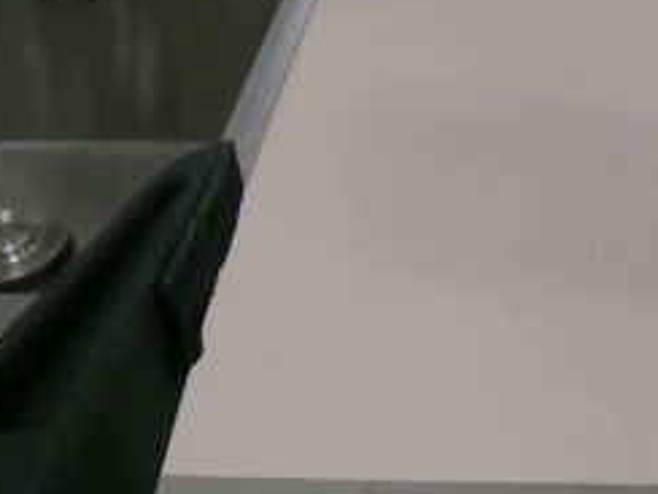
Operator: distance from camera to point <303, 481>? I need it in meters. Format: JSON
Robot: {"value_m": 0.339}
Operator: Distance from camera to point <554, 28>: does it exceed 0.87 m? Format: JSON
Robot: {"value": false}
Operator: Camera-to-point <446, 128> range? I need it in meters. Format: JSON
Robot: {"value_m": 0.479}
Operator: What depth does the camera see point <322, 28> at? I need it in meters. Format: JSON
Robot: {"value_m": 0.569}
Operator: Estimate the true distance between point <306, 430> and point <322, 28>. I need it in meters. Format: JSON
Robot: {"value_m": 0.300}
